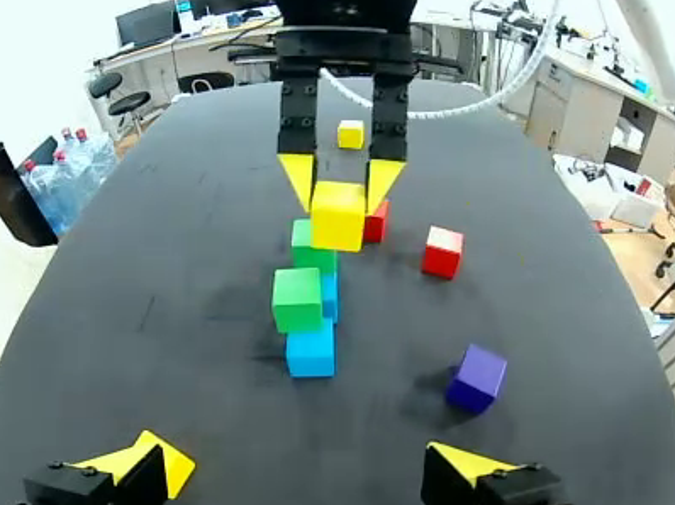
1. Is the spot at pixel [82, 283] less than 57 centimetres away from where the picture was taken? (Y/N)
Y.
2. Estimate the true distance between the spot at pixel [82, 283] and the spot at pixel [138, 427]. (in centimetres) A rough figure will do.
Roughly 20 centimetres.
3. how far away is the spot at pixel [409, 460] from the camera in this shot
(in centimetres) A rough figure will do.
Roughly 19 centimetres.
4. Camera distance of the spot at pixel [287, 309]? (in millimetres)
Roughly 214 millimetres.
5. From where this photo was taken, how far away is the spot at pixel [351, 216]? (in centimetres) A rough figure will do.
Roughly 20 centimetres.
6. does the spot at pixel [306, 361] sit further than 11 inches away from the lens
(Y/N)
N.
